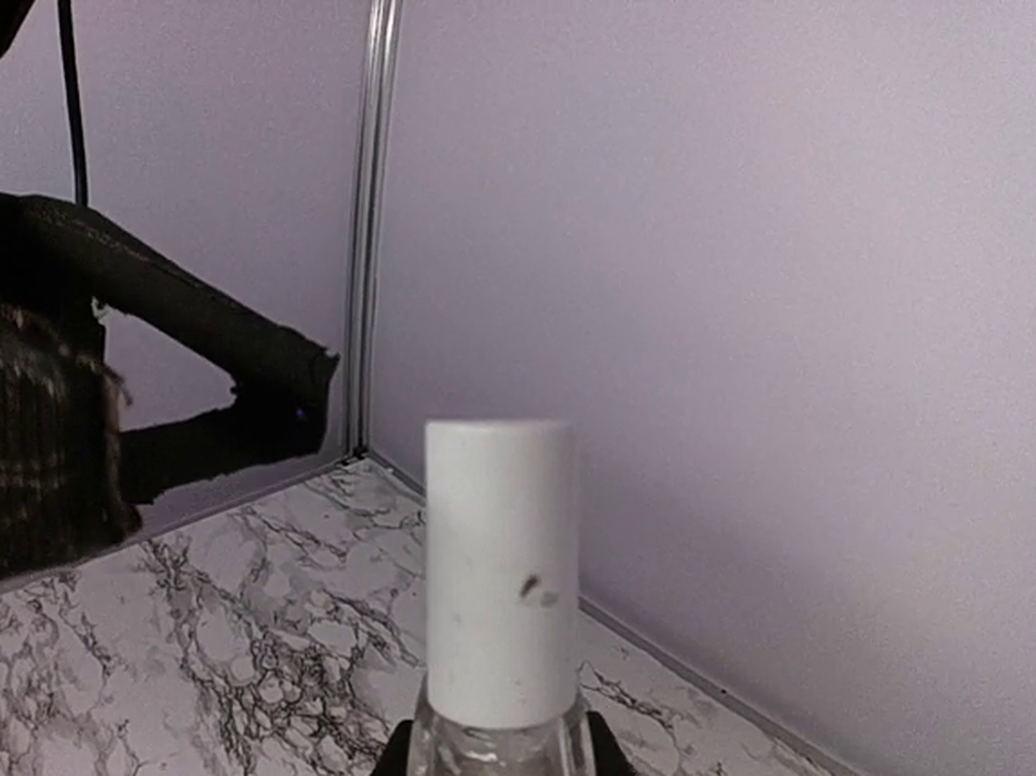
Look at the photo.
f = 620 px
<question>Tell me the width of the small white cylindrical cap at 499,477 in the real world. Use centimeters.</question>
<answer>Roughly 1.5 centimetres.</answer>
